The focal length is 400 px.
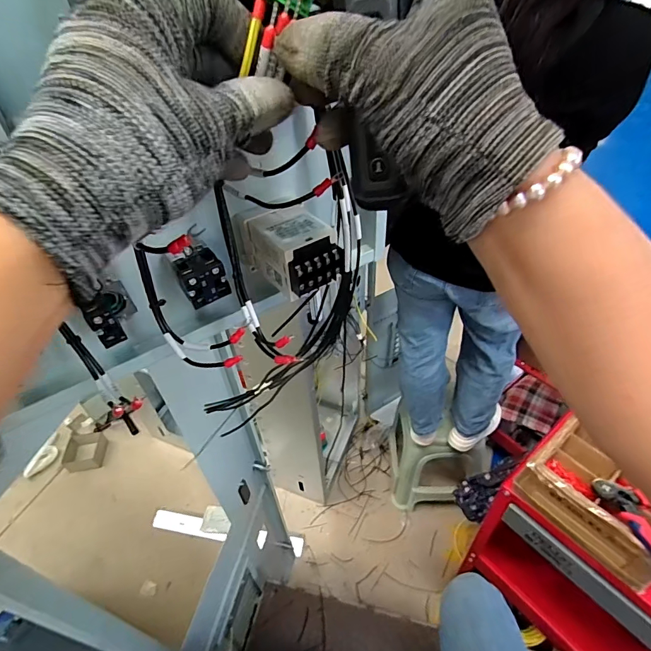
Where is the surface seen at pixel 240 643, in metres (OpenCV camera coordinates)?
(-0.228, 0.852, 1.077)

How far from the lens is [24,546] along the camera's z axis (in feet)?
5.044

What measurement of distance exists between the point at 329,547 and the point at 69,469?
1.258 metres

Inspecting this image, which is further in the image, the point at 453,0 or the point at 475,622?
the point at 475,622

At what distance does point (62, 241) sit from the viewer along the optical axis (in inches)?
4.83

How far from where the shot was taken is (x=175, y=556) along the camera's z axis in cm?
159.3

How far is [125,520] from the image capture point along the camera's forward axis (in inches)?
66.39

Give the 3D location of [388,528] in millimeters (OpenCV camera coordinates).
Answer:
(259, 832, 1641)

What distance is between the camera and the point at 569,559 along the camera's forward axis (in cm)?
81.5

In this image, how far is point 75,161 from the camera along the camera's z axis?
123 millimetres

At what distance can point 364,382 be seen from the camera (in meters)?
1.872

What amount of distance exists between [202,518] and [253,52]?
185.3 centimetres

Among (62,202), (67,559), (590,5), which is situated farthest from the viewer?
(67,559)

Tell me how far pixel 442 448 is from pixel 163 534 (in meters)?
1.188

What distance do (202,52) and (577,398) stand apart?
24.7cm

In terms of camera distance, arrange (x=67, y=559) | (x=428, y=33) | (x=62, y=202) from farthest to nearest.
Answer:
(x=67, y=559), (x=428, y=33), (x=62, y=202)

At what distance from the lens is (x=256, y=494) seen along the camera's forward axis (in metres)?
1.090

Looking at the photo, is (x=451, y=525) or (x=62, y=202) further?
(x=451, y=525)

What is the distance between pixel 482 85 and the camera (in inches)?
5.70

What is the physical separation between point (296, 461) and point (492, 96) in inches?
65.12

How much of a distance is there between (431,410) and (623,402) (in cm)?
116.6

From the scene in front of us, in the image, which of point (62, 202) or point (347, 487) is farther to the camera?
point (347, 487)

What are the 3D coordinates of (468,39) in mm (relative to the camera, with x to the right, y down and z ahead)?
(52, -103, 145)
